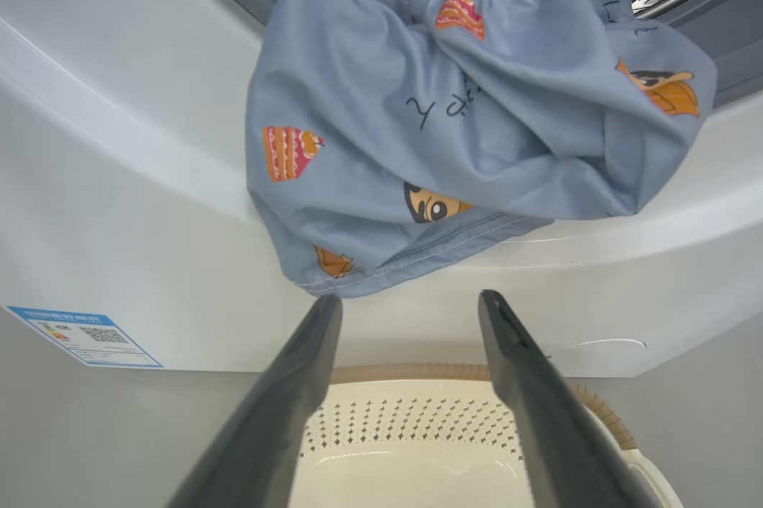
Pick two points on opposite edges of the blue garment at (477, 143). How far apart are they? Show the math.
Real size ≈ 15.6 cm
Endpoints: (247, 143), (691, 143)
Apparent size = 691 - 247 = 444 px
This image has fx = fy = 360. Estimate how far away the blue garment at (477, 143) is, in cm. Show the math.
Distance = focal length · real size / apparent size = 360 · 15.6 / 444 = 12.6 cm
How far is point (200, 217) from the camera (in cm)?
15.8
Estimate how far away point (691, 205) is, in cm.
19.4
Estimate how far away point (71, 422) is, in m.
0.294
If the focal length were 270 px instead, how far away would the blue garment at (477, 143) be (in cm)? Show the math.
Distance = focal length · real size / apparent size = 270 · 15.6 / 444 = 9.5 cm
